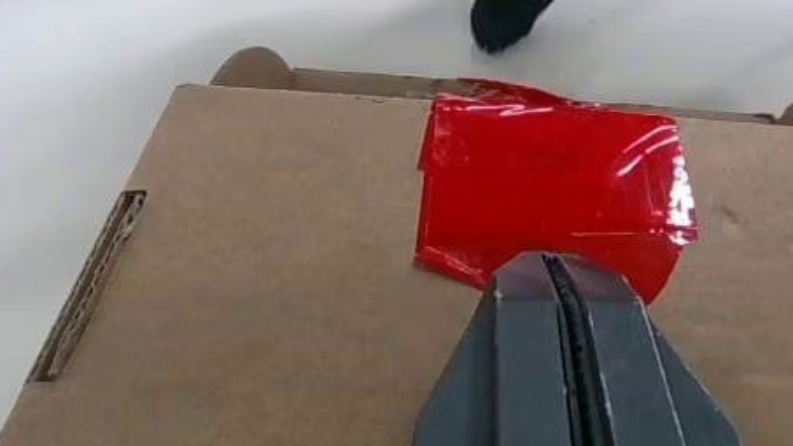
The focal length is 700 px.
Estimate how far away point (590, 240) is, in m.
0.111
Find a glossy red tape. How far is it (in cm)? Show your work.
Pixel: (550, 186)
Edges: (422, 180), (694, 202)
Size in pixels = √((694 - 422)² + (202 - 180)²) = 273 px
Actual size ≈ 4.7 cm
Depth = focal length · actual size / size in pixels = 700 · 4.7 / 273 = 12.1 cm
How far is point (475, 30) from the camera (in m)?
0.270
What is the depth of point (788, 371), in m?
0.105
